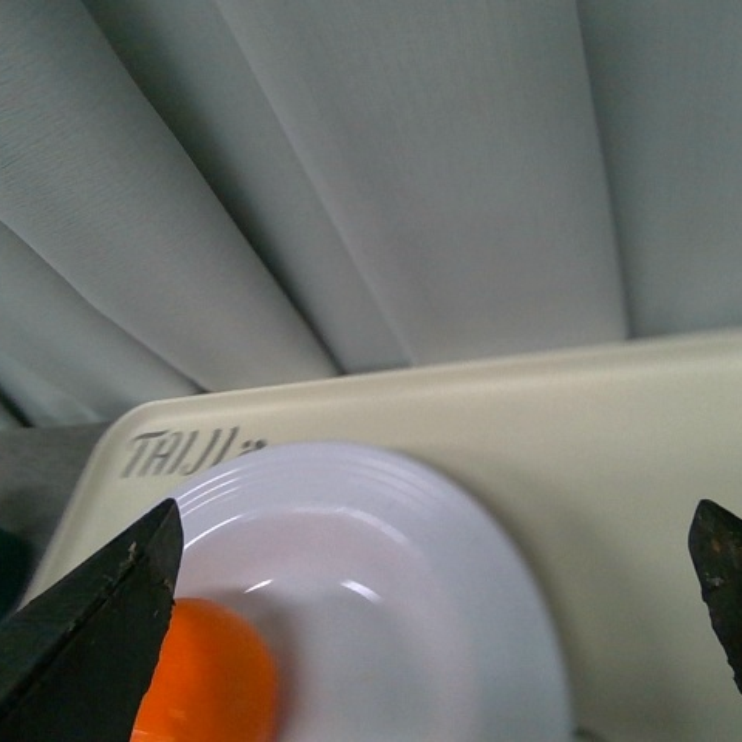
Operator: depth of the plate @ (398, 609)
In mm, please. No need to be exact. Reply in plain English.
Robot: The picture puts the plate @ (398, 609) at a depth of 249 mm.
Operator: How far up or down in the gripper frame must the TCP shift to be aligned with the plate @ (398, 609)? In mm, please. No need to be exact. Reply in plain English.
Robot: The TCP, moving up or down in the tool frame to center on the plate @ (398, 609), needs to go 136 mm down.
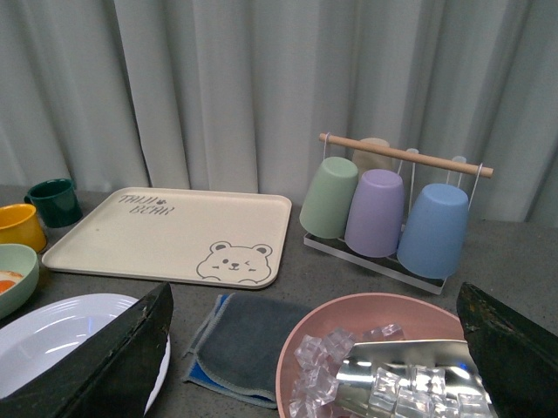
Operator: depth of the plate @ (39, 339)
In mm, please. No need to be exact. Reply in plain English.
Robot: The picture puts the plate @ (39, 339) at a depth of 398 mm.
Operator: How far up or down in the gripper frame must the TCP shift to be aligned with the plate @ (39, 339)? In mm, please. No need to be exact. Reply in plain English.
Robot: The TCP, moving up or down in the tool frame to center on the plate @ (39, 339), needs to go 256 mm down.
